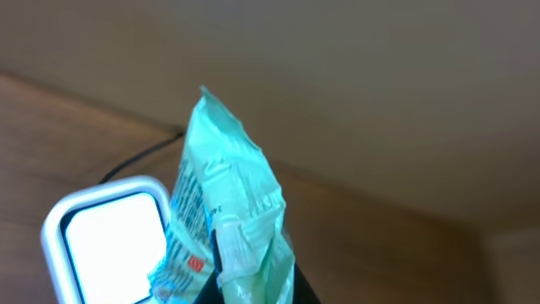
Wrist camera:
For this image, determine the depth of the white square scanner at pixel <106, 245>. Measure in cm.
roughly 22.8 centimetres

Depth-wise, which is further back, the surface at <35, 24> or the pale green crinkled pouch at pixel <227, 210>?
the surface at <35, 24>

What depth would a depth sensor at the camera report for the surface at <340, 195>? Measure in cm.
roughly 49.8 centimetres

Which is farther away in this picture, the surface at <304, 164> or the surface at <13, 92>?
the surface at <304, 164>

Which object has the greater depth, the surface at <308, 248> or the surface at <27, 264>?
the surface at <308, 248>

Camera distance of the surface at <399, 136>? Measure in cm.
roughly 38.7 centimetres

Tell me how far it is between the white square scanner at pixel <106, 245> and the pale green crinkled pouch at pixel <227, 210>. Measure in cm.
roughly 19.1 centimetres

